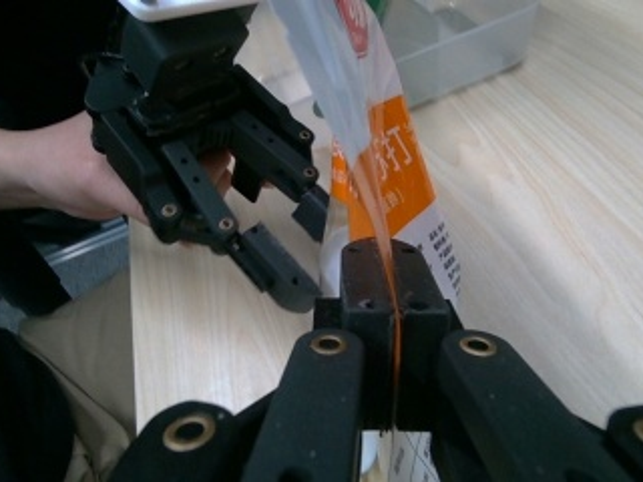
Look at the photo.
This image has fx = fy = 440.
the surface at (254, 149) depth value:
21 cm
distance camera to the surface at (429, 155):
30 cm
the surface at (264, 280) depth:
18 cm
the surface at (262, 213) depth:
31 cm
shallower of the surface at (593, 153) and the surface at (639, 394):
the surface at (639, 394)
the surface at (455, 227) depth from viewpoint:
26 cm
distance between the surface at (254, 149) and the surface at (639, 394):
20 cm
